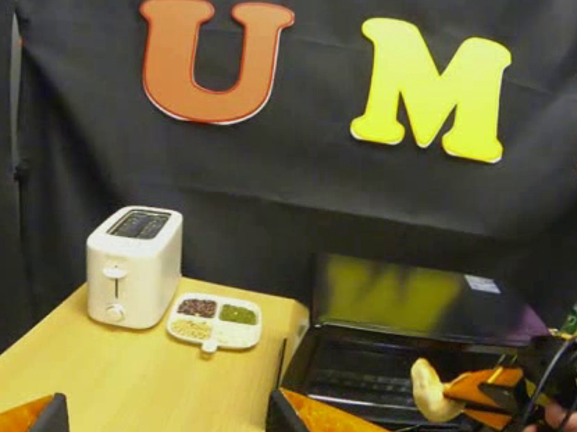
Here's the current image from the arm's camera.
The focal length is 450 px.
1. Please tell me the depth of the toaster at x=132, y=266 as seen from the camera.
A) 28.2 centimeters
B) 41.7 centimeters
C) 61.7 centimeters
C
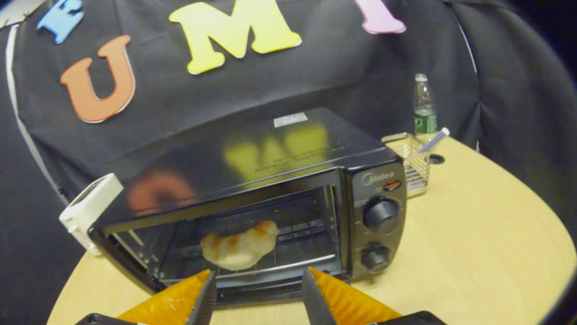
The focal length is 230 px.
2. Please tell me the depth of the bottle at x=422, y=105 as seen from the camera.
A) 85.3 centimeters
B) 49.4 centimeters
B
